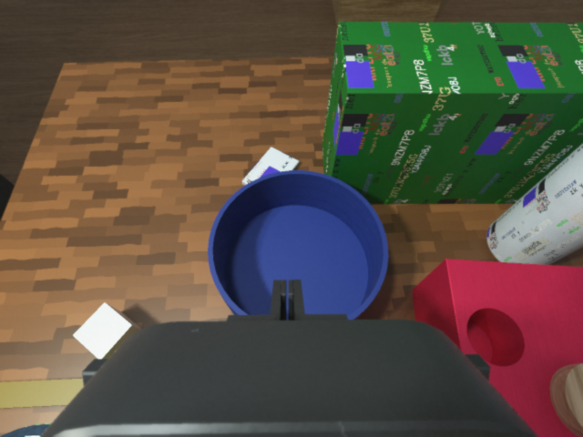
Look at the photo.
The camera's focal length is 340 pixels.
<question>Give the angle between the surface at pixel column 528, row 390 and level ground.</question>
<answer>0 degrees.</answer>
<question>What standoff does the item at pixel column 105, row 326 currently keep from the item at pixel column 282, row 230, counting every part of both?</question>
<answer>6.5cm.</answer>
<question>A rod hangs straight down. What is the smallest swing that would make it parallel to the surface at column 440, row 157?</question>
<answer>0 degrees.</answer>
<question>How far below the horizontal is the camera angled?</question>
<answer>61 degrees.</answer>
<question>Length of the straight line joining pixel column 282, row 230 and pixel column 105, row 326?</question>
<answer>15.4cm.</answer>
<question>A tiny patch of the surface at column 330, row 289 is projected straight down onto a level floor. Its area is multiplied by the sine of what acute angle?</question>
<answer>90 degrees.</answer>
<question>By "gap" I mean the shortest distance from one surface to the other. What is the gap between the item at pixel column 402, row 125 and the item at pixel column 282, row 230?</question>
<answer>0.4cm.</answer>
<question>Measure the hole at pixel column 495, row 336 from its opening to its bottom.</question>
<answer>3.6cm.</answer>
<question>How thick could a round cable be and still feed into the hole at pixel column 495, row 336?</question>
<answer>3.3cm.</answer>
